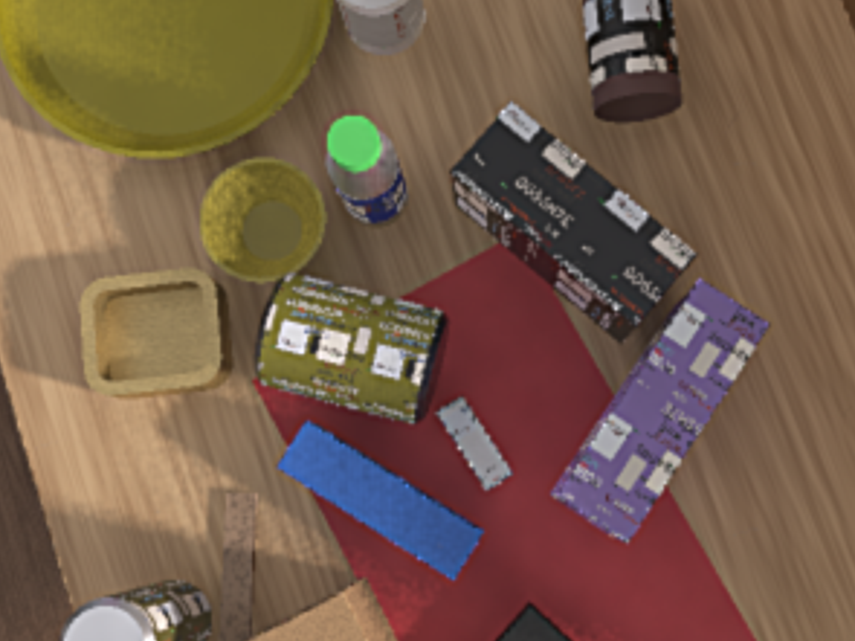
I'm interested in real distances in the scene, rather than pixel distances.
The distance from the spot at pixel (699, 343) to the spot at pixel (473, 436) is 168 mm.
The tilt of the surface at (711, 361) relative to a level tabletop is 0 deg.
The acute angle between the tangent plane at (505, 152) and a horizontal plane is 0 deg.
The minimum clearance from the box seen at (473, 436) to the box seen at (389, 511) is 23 mm.
